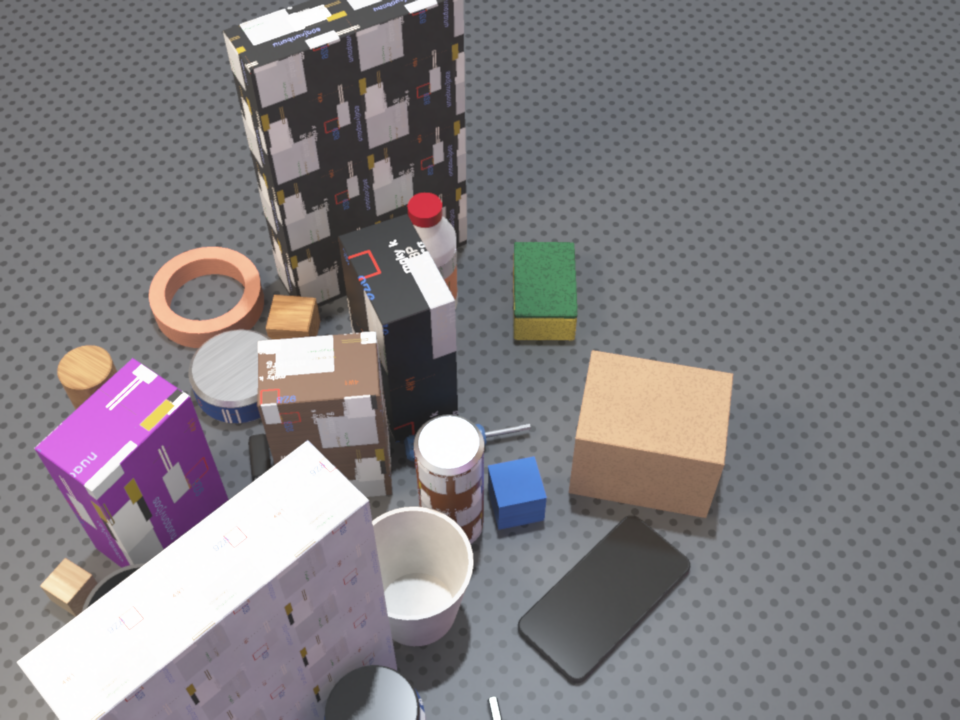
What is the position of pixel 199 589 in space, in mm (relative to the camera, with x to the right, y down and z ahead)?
(-151, 123, 618)

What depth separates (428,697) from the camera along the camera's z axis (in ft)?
2.923

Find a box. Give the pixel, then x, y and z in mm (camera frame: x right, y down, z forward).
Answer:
(651, 433), at (137, 59, 921)

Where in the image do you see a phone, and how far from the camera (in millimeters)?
(603,598), 929 millimeters

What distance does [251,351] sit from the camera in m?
1.038

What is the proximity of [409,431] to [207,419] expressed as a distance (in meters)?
0.185

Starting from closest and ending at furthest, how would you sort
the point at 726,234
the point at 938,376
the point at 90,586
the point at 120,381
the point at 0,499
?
the point at 120,381 → the point at 90,586 → the point at 0,499 → the point at 938,376 → the point at 726,234

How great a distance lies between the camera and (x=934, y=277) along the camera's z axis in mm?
1131

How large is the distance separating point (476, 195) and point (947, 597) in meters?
0.589

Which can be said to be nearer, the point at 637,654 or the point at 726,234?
the point at 637,654

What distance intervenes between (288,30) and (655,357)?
1.455 ft

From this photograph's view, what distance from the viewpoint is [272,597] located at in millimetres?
637

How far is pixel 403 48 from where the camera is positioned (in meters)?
0.920

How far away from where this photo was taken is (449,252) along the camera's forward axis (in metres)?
1.030

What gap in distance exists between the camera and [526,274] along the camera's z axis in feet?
3.549

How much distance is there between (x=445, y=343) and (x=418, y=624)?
0.226 metres

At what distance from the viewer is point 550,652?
903mm

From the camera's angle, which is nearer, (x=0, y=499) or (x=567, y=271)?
(x=0, y=499)

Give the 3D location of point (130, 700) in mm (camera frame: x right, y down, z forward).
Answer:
(-179, 175, 591)
